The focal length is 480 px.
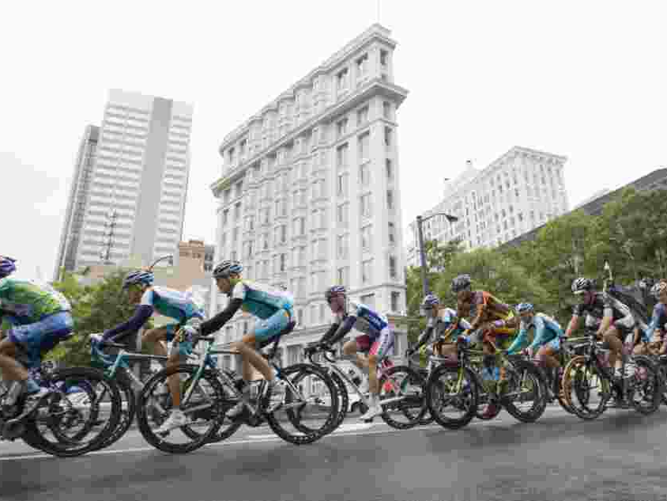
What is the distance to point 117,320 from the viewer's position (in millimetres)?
31227

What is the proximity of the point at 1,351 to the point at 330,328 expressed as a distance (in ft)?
13.0

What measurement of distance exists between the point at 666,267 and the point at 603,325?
23027 millimetres

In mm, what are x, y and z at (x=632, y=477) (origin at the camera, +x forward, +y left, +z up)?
(3257, -2106, -1596)

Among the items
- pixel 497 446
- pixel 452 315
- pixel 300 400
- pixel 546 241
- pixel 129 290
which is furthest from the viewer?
pixel 546 241

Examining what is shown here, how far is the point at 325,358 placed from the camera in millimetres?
6501

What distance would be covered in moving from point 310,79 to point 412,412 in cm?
5703

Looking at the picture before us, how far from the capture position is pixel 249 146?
65822 millimetres

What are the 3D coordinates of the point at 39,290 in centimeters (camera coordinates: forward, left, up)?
(539, 322, -43)

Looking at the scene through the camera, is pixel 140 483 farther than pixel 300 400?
No

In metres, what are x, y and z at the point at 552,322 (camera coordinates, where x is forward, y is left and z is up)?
(8.84, -4.14, -1.36)

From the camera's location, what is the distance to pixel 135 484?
11.7ft

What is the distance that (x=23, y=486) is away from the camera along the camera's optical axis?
3593 millimetres

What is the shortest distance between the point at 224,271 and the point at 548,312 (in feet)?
92.2

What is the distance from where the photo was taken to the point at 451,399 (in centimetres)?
677

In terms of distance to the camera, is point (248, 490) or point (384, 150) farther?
point (384, 150)

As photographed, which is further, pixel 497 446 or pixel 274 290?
pixel 274 290

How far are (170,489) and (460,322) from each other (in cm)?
562

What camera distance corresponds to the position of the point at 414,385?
23.7 ft

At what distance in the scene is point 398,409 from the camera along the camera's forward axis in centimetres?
720

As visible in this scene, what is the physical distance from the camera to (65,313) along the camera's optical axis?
5501 millimetres

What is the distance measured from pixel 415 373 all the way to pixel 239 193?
6159 centimetres

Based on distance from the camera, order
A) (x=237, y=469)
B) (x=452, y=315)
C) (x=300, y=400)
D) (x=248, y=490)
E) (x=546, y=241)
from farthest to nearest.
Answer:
(x=546, y=241), (x=452, y=315), (x=300, y=400), (x=237, y=469), (x=248, y=490)
